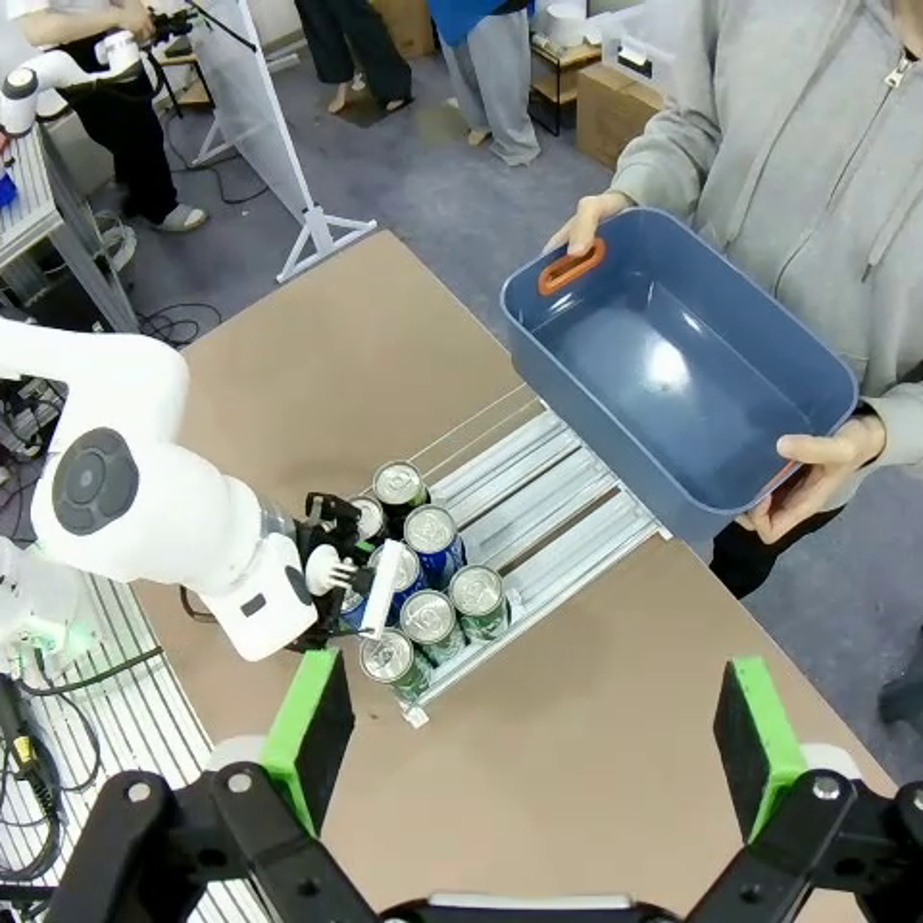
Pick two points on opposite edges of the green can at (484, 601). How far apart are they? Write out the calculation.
Physical size ≈ 4.7 cm
Opposite edges: (456, 611), (504, 595)
Size in the image = √((504 − 456)² + (611 − 595)²) = 51 px
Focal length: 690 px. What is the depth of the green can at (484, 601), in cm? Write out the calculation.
Depth = focal length × physical size ÷ size in the image = 690 × 4.7 ÷ 51 = 63.6 cm
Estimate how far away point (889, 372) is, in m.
0.589
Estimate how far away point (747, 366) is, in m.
0.653
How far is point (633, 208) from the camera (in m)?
0.639
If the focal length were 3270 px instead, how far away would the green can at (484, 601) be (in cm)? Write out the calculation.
Depth = focal length × physical size ÷ size in the image = 3270 × 4.7 ÷ 51 = 301.4 cm
